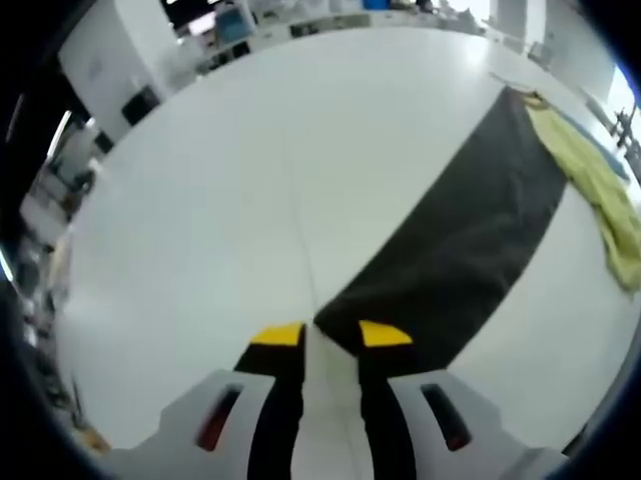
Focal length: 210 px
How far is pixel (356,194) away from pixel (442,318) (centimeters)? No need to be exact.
11 cm.
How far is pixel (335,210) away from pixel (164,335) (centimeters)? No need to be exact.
19 cm.
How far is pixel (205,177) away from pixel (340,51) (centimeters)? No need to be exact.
41 cm.
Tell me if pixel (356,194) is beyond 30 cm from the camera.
No.
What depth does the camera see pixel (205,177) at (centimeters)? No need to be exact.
21 cm.
